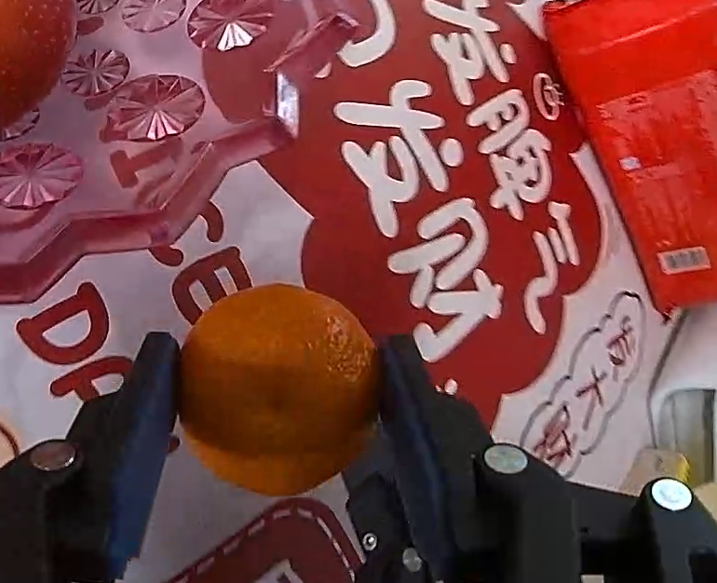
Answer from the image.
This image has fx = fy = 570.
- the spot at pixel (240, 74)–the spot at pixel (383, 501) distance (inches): 5.3
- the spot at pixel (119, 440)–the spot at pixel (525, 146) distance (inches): 12.9
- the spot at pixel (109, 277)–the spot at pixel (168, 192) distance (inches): 2.9
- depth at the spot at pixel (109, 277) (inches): 7.5
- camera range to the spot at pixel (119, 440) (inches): 3.3
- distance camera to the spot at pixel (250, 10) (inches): 6.7
